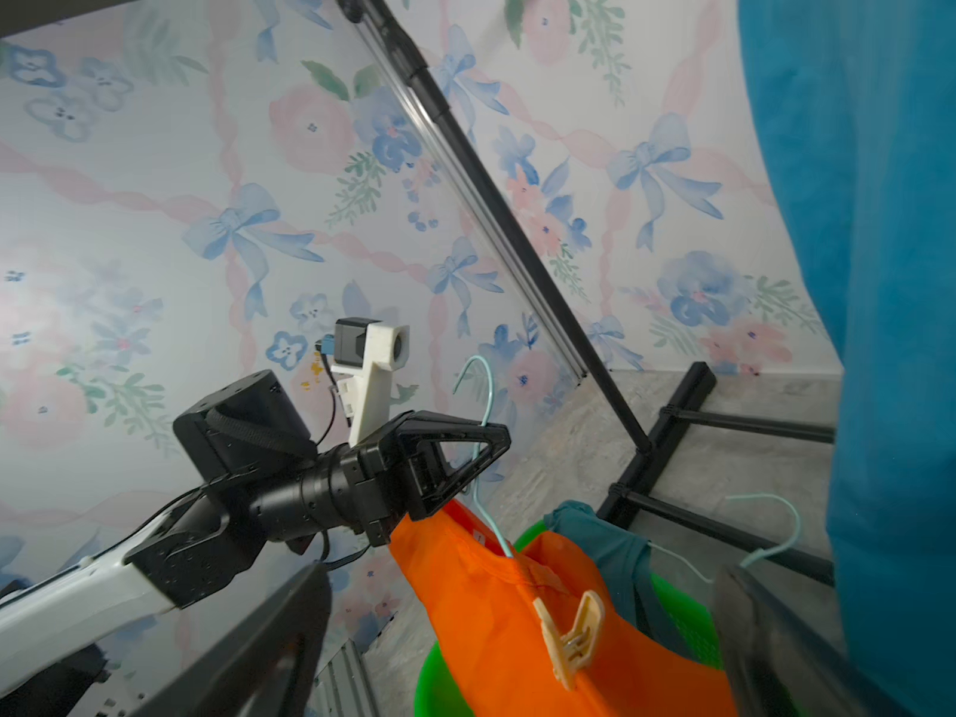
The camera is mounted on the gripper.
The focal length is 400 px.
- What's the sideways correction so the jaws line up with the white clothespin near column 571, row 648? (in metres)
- The off-center distance of the white clothespin near column 571, row 648 from the gripper centerline is 0.023 m to the right.
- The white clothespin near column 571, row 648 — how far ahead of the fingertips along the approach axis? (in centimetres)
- The remaining forward travel before the fingers are even with the white clothespin near column 571, row 648 is 6.9 cm.
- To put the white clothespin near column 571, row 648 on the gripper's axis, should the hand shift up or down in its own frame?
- To aim directly at the white clothespin near column 571, row 648, the end effector must shift, in its own frame, down.
